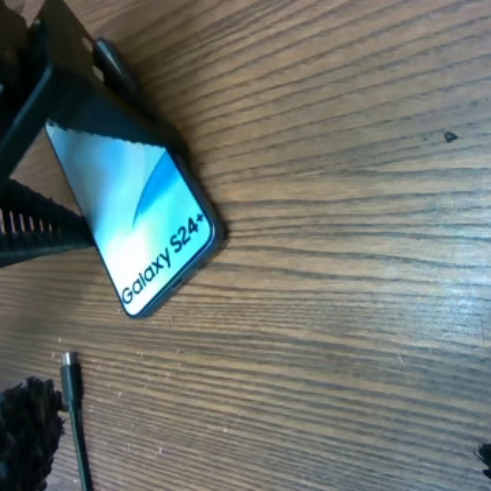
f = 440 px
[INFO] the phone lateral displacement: Left by 0.072 metres.
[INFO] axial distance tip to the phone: 0.146 metres.
